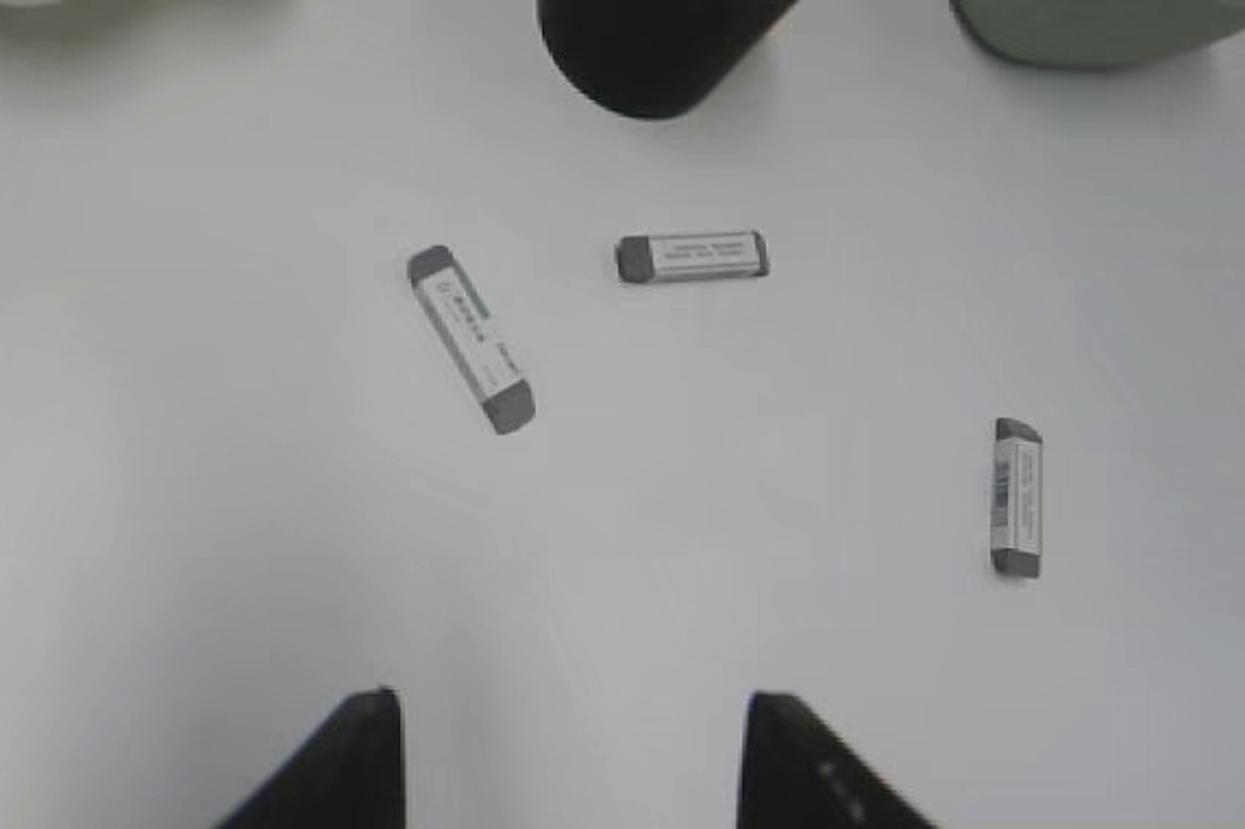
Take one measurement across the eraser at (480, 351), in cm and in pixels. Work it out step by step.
Real size ≈ 6.5 cm
Edges: (424, 253), (522, 425)
Size in the image = √((522 − 424)² + (425 − 253)²) = 198 px
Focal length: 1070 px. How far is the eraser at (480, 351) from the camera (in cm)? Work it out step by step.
Distance from the camera = focal length × real size ÷ size in the image = 1070 × 6.5 ÷ 198 = 35.1 cm
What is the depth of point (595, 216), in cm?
38.5
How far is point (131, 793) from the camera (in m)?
0.30
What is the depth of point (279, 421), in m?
0.33
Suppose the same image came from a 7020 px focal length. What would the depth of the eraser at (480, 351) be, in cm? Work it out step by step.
Distance from the camera = focal length × real size ÷ size in the image = 7020 × 6.5 ÷ 198 = 230.5 cm
